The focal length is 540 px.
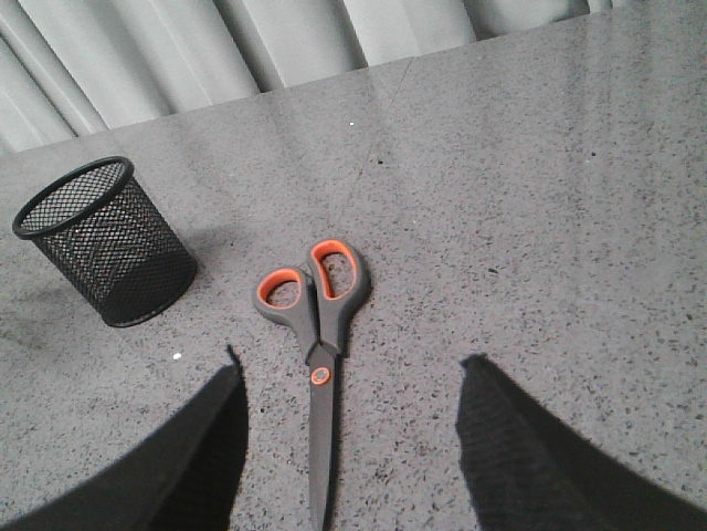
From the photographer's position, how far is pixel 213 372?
337 millimetres

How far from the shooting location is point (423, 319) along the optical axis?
309mm

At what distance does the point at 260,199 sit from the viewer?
1.614 ft

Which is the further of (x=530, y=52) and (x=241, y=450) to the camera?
(x=530, y=52)

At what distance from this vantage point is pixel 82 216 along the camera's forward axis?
14.37 inches

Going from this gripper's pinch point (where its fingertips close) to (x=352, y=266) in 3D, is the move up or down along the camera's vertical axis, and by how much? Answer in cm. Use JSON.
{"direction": "up", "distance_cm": 2.4}

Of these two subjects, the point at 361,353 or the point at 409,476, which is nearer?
the point at 409,476

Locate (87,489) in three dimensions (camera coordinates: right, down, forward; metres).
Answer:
(-0.035, 0.030, 0.070)

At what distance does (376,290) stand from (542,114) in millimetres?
210

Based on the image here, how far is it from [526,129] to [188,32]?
0.459 m

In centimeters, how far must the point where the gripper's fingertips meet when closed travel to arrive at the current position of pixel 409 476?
14.2

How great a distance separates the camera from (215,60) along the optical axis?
0.698 m

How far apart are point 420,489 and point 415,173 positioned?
0.259 m

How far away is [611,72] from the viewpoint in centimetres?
44.3

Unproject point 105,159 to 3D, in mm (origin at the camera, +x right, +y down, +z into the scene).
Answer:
(-194, -72, 419)

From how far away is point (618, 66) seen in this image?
17.59 inches

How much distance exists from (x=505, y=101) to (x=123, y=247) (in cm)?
33.2

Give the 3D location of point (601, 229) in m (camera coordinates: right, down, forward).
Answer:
(0.140, -0.014, 0.313)

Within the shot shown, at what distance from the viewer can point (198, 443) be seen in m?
0.081

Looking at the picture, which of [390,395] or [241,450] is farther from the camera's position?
[390,395]

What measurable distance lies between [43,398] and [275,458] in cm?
20.3

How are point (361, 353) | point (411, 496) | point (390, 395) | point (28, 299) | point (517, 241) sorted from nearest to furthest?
point (411, 496) < point (390, 395) < point (361, 353) < point (517, 241) < point (28, 299)

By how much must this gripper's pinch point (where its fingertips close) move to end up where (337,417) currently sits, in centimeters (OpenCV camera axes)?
(-1.1, 5.2, 16.1)

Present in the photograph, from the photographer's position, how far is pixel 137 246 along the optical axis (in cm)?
39.7

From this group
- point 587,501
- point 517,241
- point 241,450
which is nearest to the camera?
point 587,501

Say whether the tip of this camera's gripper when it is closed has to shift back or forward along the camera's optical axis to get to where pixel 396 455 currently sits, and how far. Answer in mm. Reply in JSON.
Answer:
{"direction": "forward", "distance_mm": 133}

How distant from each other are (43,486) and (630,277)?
0.345m
